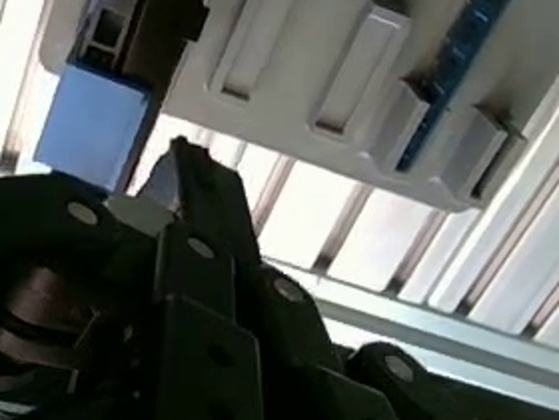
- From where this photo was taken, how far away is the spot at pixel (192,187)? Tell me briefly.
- In this image, the depth of the spot at pixel (192,187) is roughly 15.2 cm.
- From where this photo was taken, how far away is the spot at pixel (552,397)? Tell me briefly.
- In this image, the depth of the spot at pixel (552,397) is roughly 45.3 cm.
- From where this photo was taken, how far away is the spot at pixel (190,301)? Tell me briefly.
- In this image, the depth of the spot at pixel (190,301) is roughly 10.3 cm.
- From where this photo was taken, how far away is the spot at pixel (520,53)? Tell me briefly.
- In this image, the depth of the spot at pixel (520,53) is roughly 34.9 cm.
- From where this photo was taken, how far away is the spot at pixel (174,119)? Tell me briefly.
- In this image, the depth of the spot at pixel (174,119) is roughly 34.2 cm.
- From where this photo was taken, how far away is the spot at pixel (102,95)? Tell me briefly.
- In this image, the depth of the spot at pixel (102,95) is roughly 17.7 cm.
